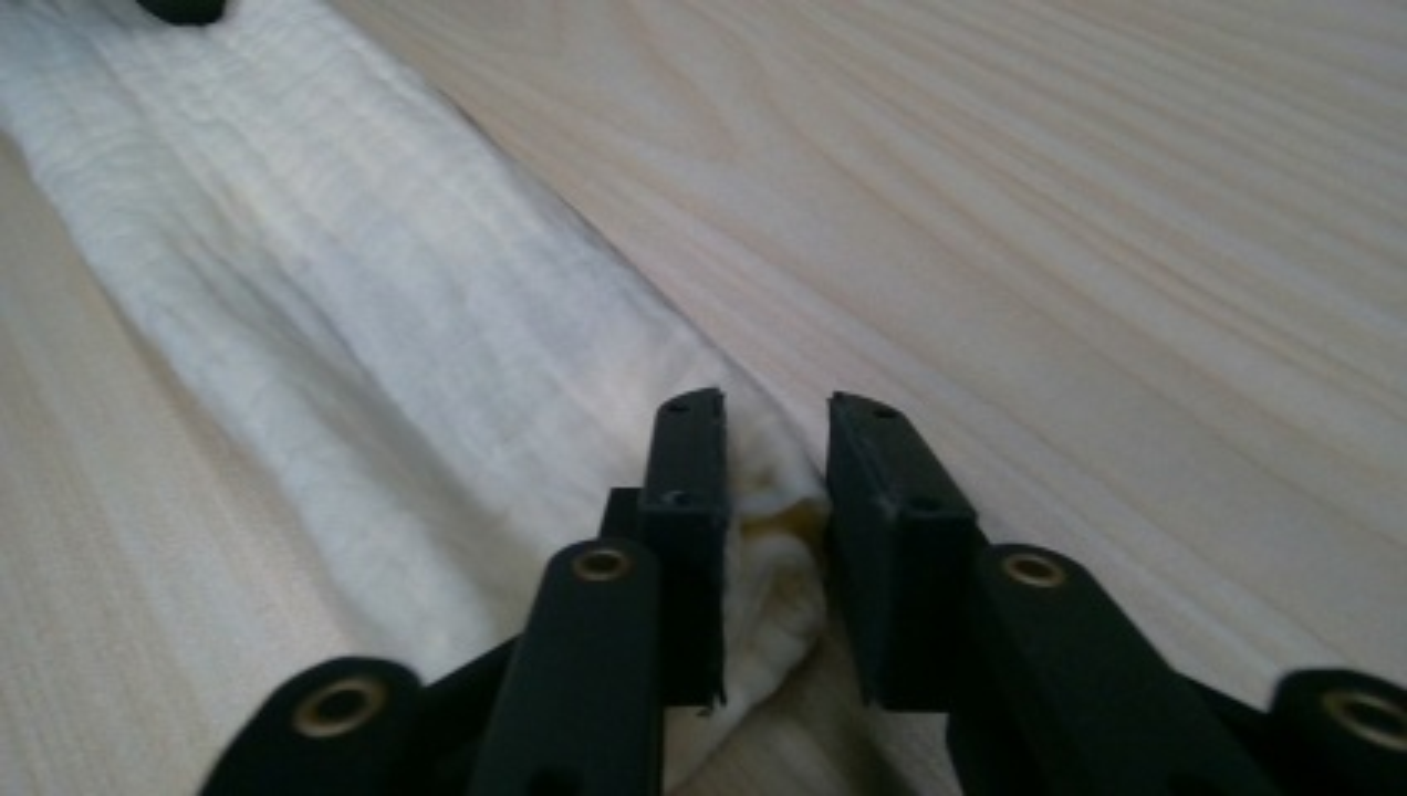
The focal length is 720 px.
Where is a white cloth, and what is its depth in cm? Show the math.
Position in the image: (406, 326)
Edges: (269, 468), (540, 185)
Apparent size = √((540 − 269)² + (468 − 185)²) = 392 px
Physical size ≈ 7.1 cm
Distance = focal length × physical size ÷ apparent size = 720 × 7.1 ÷ 392 = 13.0 cm
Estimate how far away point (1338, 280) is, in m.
0.12
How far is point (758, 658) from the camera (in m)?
0.08
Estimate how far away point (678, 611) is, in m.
0.07
